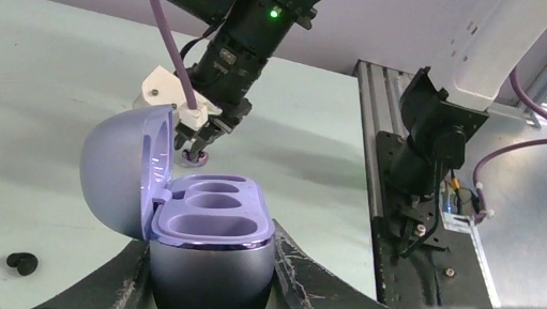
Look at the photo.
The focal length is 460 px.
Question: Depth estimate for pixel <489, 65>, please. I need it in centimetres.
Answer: 47.7 cm

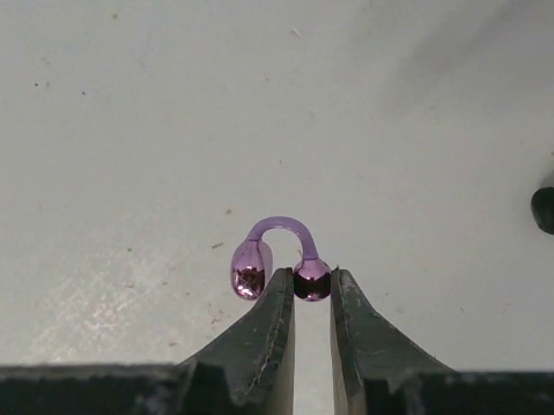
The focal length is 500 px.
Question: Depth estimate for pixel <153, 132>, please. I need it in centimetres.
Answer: 20.7 cm

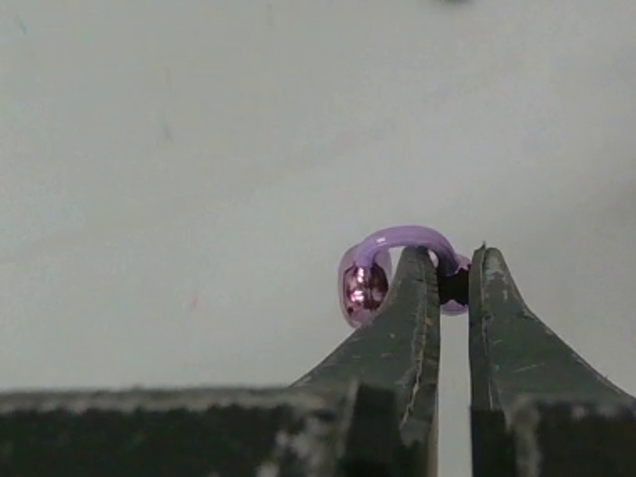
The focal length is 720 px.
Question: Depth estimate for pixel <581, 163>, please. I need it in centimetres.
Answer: 35.1 cm

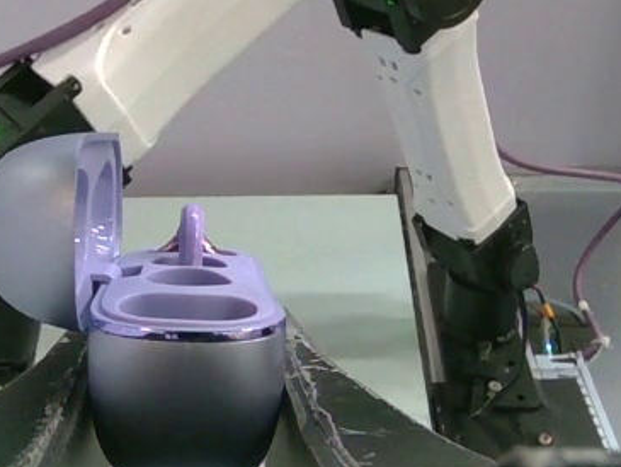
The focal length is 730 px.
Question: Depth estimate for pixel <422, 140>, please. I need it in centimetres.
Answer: 51.9 cm

